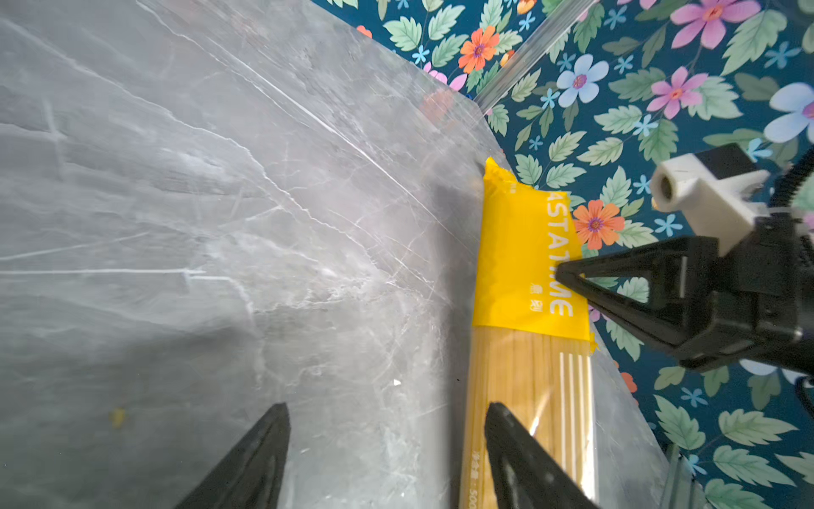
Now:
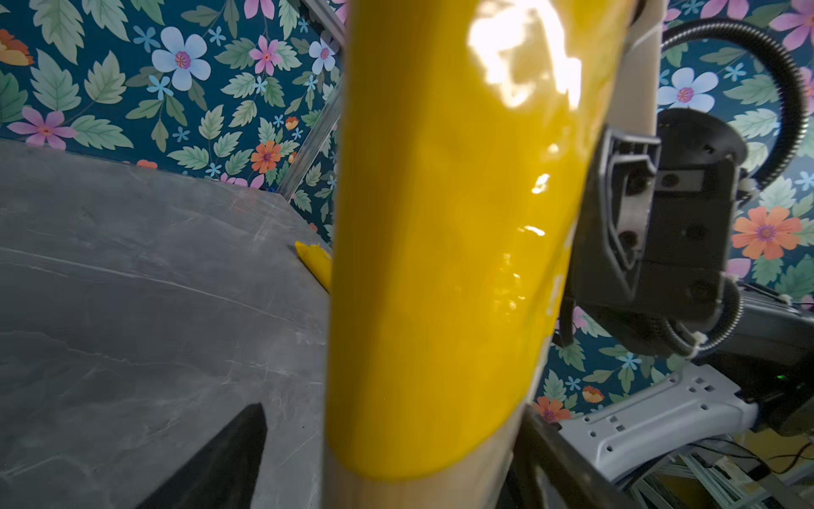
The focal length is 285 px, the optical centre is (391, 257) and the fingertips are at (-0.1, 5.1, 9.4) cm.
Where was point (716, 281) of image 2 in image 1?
out of view
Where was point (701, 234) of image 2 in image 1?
out of view
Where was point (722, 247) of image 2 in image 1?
out of view
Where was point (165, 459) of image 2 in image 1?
[319, 337]
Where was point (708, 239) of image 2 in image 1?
out of view
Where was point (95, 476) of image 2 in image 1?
[254, 318]
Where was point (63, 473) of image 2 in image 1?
[232, 298]
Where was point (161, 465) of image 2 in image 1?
[313, 341]
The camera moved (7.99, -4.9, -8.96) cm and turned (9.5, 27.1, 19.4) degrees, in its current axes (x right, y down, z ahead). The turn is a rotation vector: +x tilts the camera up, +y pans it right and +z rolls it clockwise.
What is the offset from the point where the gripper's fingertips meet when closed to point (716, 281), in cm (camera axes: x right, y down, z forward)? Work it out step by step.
In image 1: out of view, so can't triangulate
Depth ≈ 10.7 cm
Right of the camera = (x - centre x) · depth / focal length = (716 - 391) · 10.7 / 285 = 12.2 cm
Down from the camera = (y - centre y) · depth / focal length = (281 - 257) · 10.7 / 285 = 0.9 cm
Offset = (right, down, depth) - fingertips = (12.2, 0.9, 10.7) - (-0.1, 5.1, 9.4) = (12.3, -4.2, 1.3) cm
Between the fingers? no
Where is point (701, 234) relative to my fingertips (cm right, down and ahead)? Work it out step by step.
In image 1: out of view, so can't triangulate
Depth ≈ 11.1 cm
Right of the camera ≈ 12.2 cm
Down from the camera ≈ -0.8 cm
Offset = (right, down, depth) - fingertips = (12.2, -0.8, 11.1) - (-0.1, 5.1, 9.4) = (12.3, -5.9, 1.7) cm
Between the fingers? no
